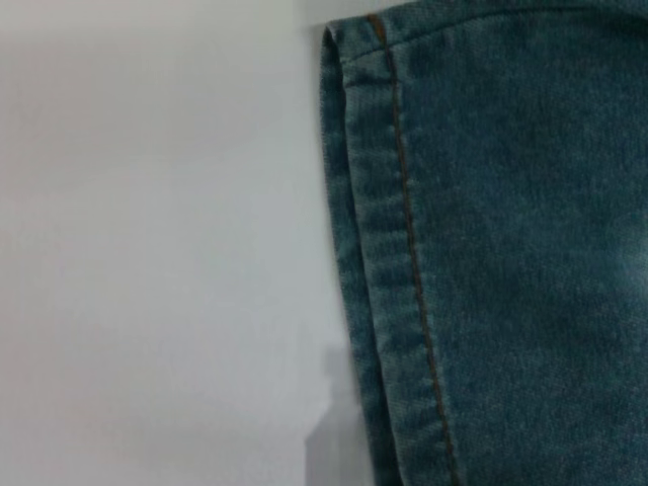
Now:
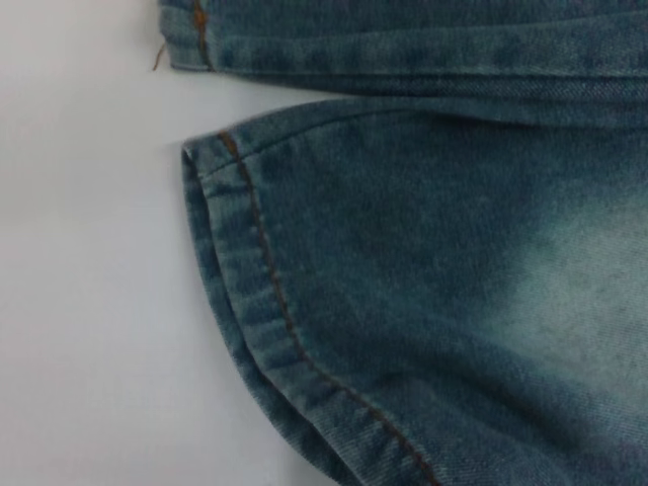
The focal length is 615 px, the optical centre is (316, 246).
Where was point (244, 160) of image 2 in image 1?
[392, 48]
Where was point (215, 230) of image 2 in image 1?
[349, 123]
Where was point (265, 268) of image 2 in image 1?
[398, 174]
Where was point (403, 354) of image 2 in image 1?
[544, 280]
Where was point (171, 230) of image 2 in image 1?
[301, 119]
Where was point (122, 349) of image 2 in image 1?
[234, 238]
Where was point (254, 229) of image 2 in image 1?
[392, 128]
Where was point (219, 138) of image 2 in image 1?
[368, 20]
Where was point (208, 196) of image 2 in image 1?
[347, 85]
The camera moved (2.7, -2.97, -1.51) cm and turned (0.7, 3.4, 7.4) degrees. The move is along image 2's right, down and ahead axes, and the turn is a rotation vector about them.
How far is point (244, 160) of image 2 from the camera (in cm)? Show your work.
In image 1: (392, 48)
Lens distortion: small
Corrected for the turn = (392, 48) rotated by (-0.7, -3.4, -7.4) degrees = (330, 51)
Shift in y = 51 - 160 = -109 px
Pixels from centre = 51 - 246 = -195 px
Depth = (focal length * move down - pixels from centre * move ahead) / shift = (615 * (-2.97) - (-195) * (-1.51)) / (-109) = (-1826.55 - 294.45) / (-109) = -2121 / (-109) = 19.5 cm
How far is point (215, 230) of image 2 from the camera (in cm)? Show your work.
In image 1: (349, 123)
Lens distortion: small
Corrected for the turn = (349, 123) rotated by (-0.7, -3.4, -7.4) degrees = (297, 130)
Shift in y = 130 - 230 = -100 px
Pixels from centre = 130 - 246 = -116 px
Depth = (focal length * move down - pixels from centre * move ahead) / shift = (615 * (-2.97) - (-116) * (-1.51)) / (-100) = (-1826.55 - 175.16) / (-100) = -2001.71 / (-100) = 20.0 cm
